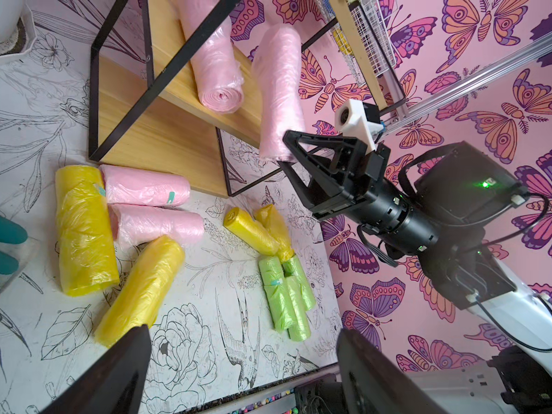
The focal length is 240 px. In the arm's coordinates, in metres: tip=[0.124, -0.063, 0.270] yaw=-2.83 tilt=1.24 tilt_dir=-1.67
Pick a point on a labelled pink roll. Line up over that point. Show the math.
Labelled pink roll: at (136, 187)
Going straight down, the gripper lands at: (47, 361)
Offset right in the image ≈ 0.019 m
Offset up in the image ≈ 0.198 m
Image right, in the arm's axes = (cos(yaw), sin(yaw)) = (cos(-2.83), sin(-2.83)) = (-0.952, -0.307)
Image up, in the arm's axes = (-sin(yaw), cos(yaw)) = (0.307, -0.952)
Move = offset right × image right + offset up × image up = 0.019 × (-0.952, -0.307) + 0.198 × (0.307, -0.952) = (0.043, -0.194) m
New position = tip + move = (0.124, -0.063) + (0.043, -0.194) = (0.167, -0.257) m
Distance to move = √(0.043² + (-0.194)²) = 0.199 m
Lined up before moving (within 0.02 m)? 0.199 ≥ 0.02, so no
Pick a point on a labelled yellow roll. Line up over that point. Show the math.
Labelled yellow roll: at (248, 229)
Going straight down, the gripper lands at: (47, 361)
Offset right in the image ≈ 0.263 m
Offset up in the image ≈ 0.233 m
Image right, in the arm's axes = (cos(yaw), sin(yaw)) = (cos(-2.83), sin(-2.83)) = (-0.952, -0.307)
Image up, in the arm's axes = (-sin(yaw), cos(yaw)) = (0.307, -0.952)
Move = offset right × image right + offset up × image up = 0.263 × (-0.952, -0.307) + 0.233 × (0.307, -0.952) = (-0.179, -0.303) m
New position = tip + move = (0.124, -0.063) + (-0.179, -0.303) = (-0.055, -0.366) m
Distance to move = √((-0.179)² + (-0.303)²) = 0.352 m
Lined up before moving (within 0.02 m)? 0.352 ≥ 0.02, so no
